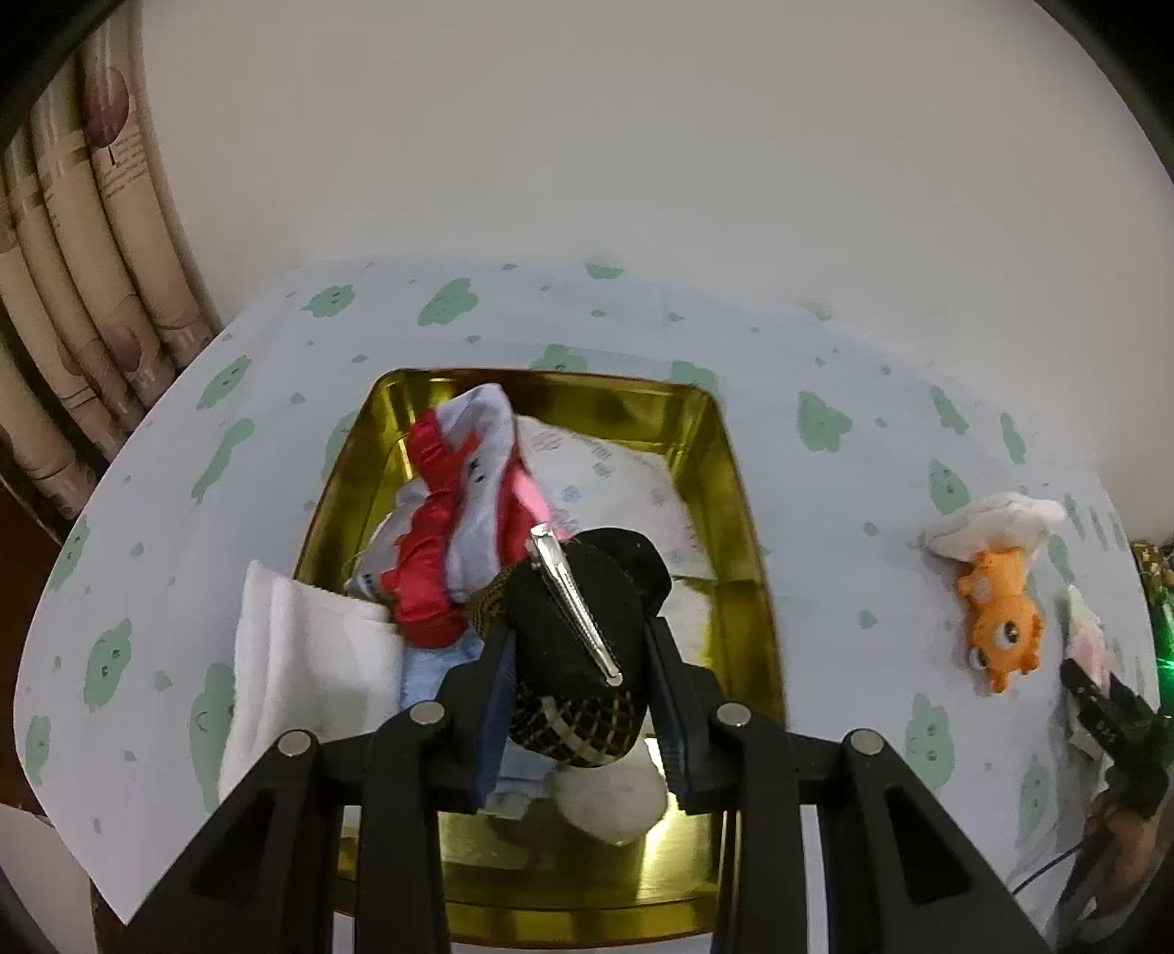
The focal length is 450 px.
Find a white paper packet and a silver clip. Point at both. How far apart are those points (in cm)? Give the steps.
White paper packet: pixel (624, 478), depth: about 20.4 cm
Silver clip: pixel (568, 592), depth: about 10.9 cm
Offset across the image: about 4.1 cm
Depth offset = 20.4 - 10.9 = 9.5 cm
Straight-line distance = sqrt(offset across the image^2 + depth offset^2) = sqrt(4.1^2 + 9.5^2) = 10.3 cm
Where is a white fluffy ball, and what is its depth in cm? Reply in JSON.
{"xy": [610, 800], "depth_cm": 12.3}
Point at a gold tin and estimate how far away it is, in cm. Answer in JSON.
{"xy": [742, 514], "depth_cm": 18.2}
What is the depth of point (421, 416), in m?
0.21
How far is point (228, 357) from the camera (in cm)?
30.1
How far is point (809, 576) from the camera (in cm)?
22.0
